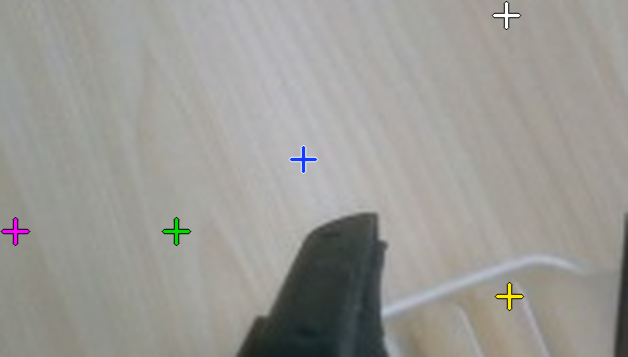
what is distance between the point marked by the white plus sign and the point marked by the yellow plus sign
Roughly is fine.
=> The distance is about 15 cm.
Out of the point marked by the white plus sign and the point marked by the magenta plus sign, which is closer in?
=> The point marked by the magenta plus sign is closer to the camera.
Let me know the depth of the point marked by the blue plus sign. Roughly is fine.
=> Maybe 35 cm.
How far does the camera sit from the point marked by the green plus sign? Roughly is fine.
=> Approximately 33 cm.
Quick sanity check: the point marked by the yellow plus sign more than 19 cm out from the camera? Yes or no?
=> yes
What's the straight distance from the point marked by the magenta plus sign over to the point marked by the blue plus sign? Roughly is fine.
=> Somewhere around 12 cm.
